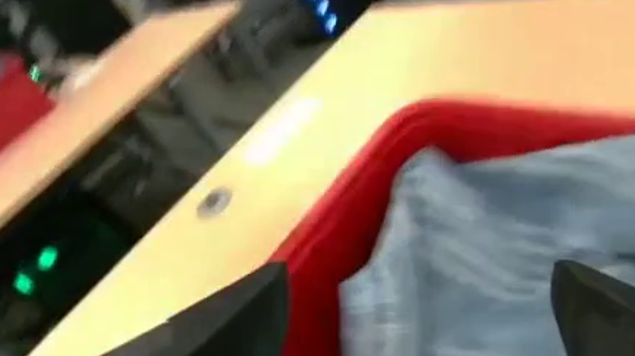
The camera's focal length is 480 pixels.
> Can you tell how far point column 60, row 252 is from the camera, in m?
2.25
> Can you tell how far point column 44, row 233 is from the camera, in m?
2.28
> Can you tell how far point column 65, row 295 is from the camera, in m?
2.21
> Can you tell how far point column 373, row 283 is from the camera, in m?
0.41
